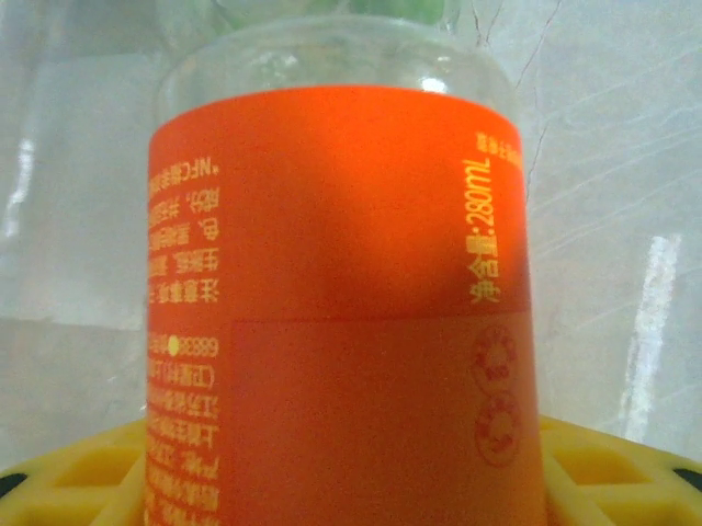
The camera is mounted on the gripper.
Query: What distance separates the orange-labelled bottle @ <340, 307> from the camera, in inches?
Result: Looks like 2.0in.
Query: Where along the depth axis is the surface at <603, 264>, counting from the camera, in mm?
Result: The surface at <603, 264> sits about 100mm away.
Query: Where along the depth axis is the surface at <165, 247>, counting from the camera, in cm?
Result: Roughly 6.1cm.
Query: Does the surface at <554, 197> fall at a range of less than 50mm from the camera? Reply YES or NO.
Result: NO
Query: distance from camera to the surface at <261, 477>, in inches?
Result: The camera is 2.0in from the surface at <261, 477>.
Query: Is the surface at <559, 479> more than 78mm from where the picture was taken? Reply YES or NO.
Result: NO
